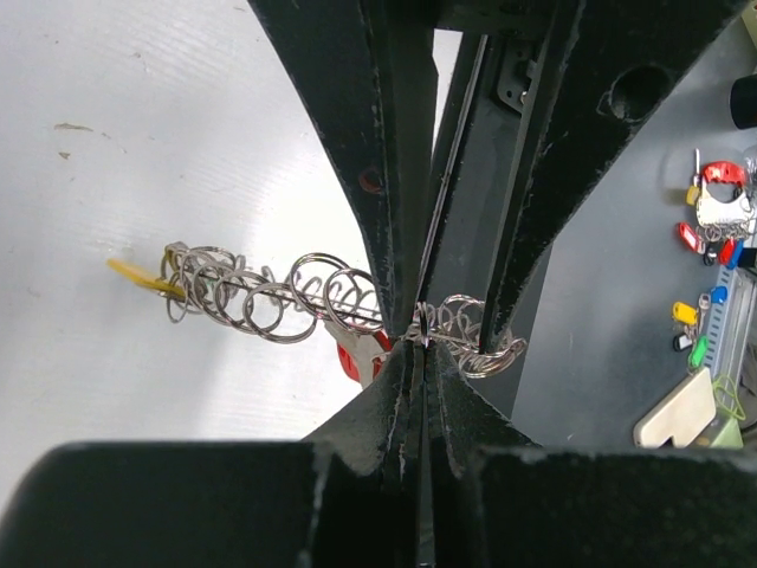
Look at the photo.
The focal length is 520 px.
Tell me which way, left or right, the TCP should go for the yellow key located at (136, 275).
Easy: left.
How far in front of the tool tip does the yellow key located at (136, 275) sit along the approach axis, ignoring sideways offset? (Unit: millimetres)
Estimated 116 mm.
